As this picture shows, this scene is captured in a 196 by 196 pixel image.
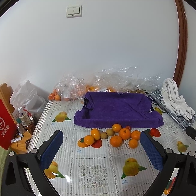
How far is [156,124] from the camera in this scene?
326mm

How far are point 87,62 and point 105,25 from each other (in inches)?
10.27

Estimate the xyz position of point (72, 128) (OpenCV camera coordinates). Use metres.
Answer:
(-0.099, 0.118, 0.342)

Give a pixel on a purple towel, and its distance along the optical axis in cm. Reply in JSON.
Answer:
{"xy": [118, 110], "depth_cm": 42.5}

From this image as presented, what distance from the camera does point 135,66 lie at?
553 mm

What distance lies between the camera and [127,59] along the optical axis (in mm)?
528

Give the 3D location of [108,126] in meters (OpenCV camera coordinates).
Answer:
(0.041, 0.109, 0.338)

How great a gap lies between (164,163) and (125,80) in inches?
20.24

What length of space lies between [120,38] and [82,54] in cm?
24.8

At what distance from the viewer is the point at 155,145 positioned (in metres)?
0.068

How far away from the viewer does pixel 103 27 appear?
0.425 meters

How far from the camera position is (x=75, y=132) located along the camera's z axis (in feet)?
1.069

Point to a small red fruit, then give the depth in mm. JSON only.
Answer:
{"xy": [128, 128], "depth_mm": 319}

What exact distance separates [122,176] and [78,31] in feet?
2.225

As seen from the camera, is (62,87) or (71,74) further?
(71,74)

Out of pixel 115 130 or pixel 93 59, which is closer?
pixel 115 130

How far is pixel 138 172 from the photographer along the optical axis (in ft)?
0.613

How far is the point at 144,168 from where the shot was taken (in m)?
0.194

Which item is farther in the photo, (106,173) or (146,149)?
(106,173)
